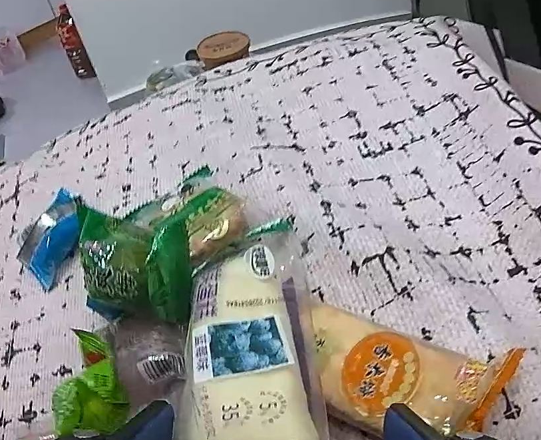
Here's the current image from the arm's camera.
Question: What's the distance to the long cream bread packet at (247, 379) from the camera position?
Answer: 14.8 centimeters

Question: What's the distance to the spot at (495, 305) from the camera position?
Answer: 19.2 centimeters

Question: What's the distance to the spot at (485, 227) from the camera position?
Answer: 22.8 centimeters

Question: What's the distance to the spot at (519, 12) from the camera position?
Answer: 26.7 centimeters

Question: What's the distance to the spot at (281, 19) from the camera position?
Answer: 132.6 centimeters

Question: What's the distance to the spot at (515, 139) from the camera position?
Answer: 23.5 centimeters

